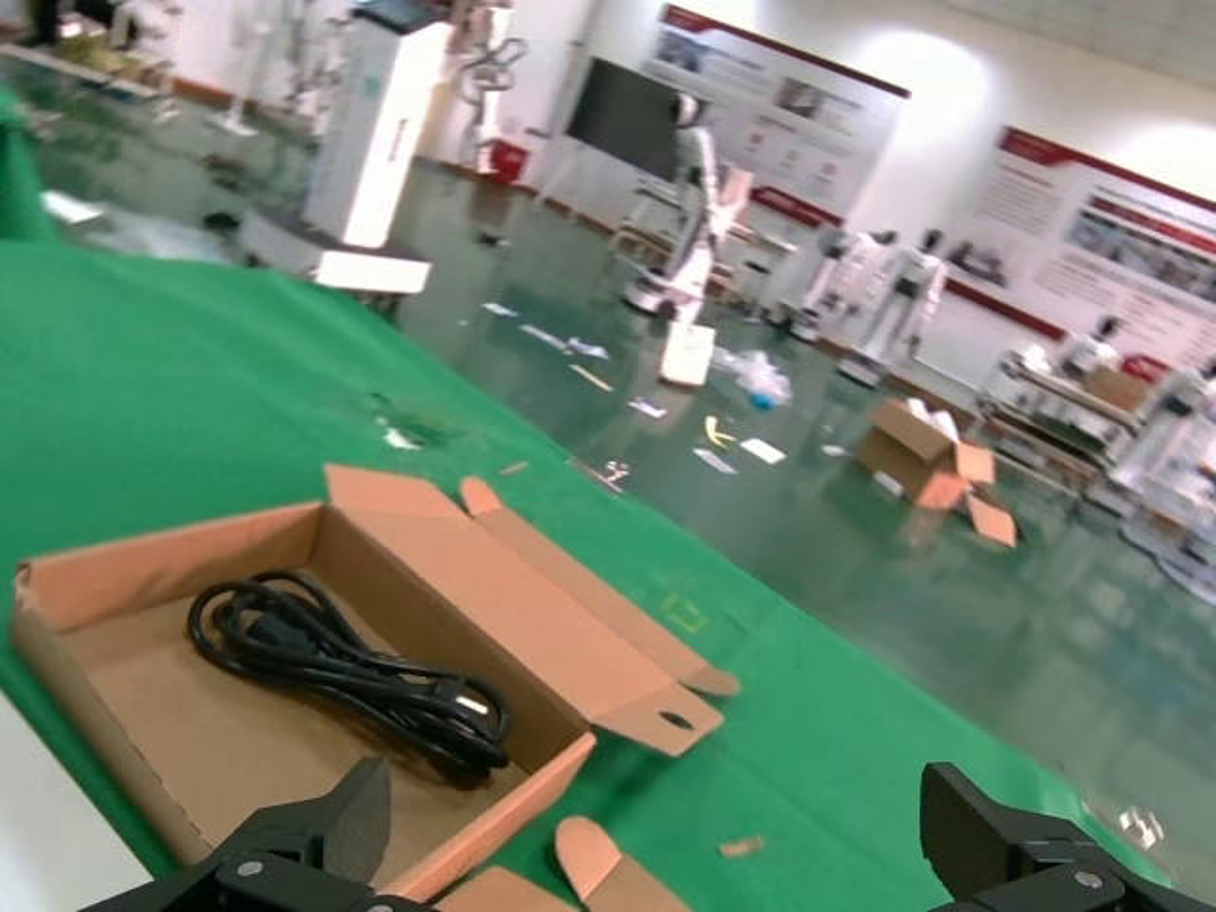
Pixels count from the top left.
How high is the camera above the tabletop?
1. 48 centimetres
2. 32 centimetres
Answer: 2
